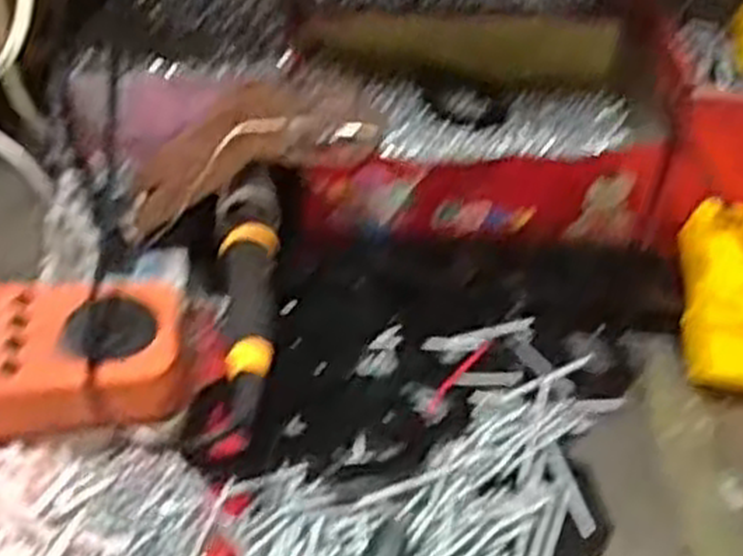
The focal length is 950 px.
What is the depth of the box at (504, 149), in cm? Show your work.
Edge pixels: (306, 176), (645, 197)
Actual span ≈ 20.2 cm
Span in the image = √((645 − 306)² + (197 − 176)²) = 340 px
Depth = focal length × actual span / span in the image = 950 × 20.2 / 340 = 56.4 cm
